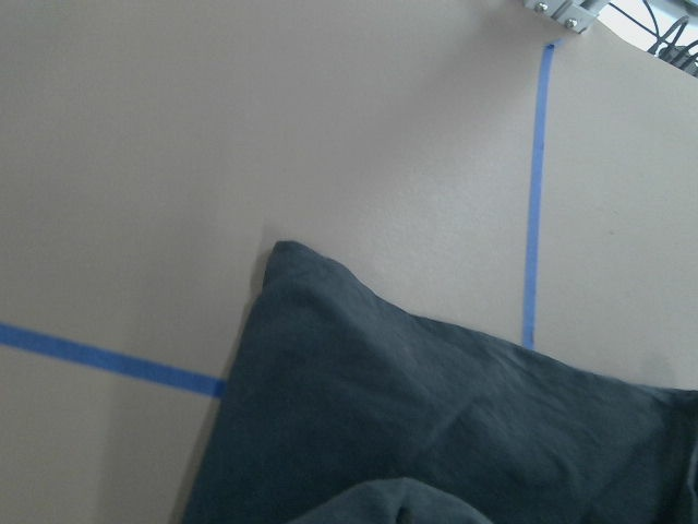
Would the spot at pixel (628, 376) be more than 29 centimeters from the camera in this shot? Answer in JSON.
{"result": true}
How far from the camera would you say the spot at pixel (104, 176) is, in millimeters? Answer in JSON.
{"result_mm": 291}
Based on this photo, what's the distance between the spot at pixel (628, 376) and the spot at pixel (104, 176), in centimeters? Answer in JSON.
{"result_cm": 37.9}
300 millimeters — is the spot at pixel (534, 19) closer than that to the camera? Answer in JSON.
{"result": false}
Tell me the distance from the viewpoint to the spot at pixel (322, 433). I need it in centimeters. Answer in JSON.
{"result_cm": 28.0}
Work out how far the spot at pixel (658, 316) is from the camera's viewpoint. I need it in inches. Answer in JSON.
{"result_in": 15.7}
